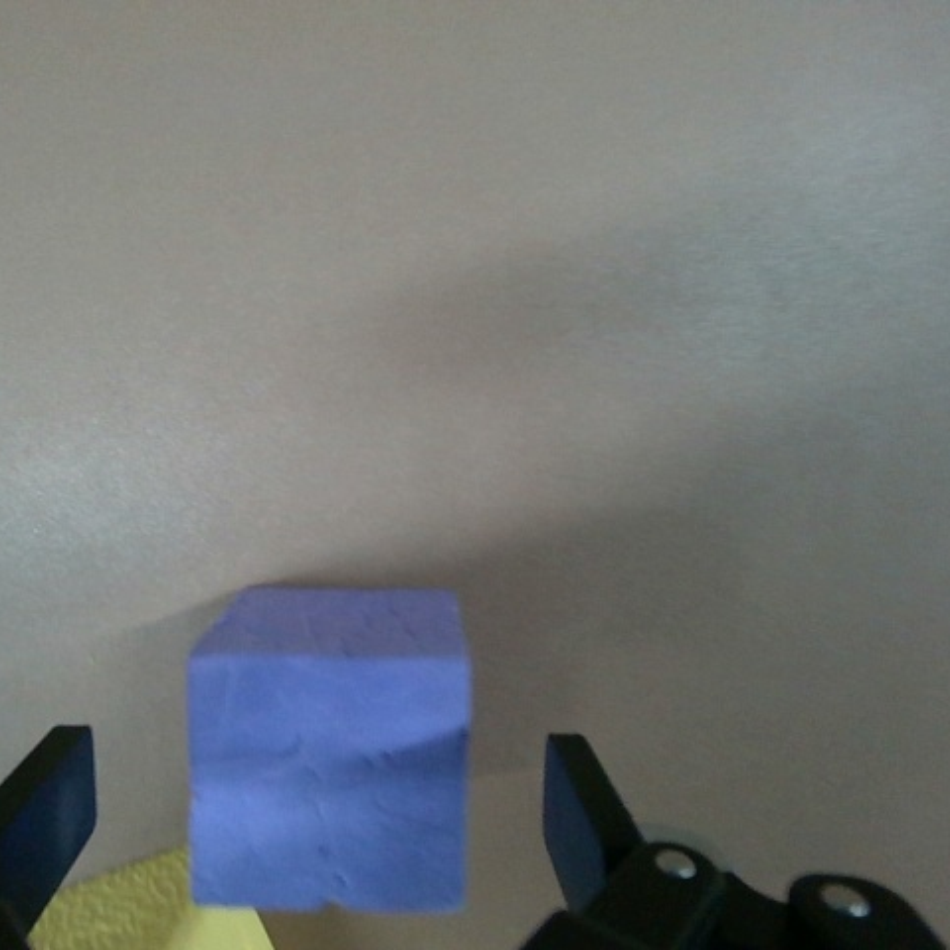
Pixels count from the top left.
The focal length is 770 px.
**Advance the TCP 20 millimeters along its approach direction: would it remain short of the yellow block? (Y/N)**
Y.

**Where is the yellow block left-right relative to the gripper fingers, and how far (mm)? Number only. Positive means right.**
-52

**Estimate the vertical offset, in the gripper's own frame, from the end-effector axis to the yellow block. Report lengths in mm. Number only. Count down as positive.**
55

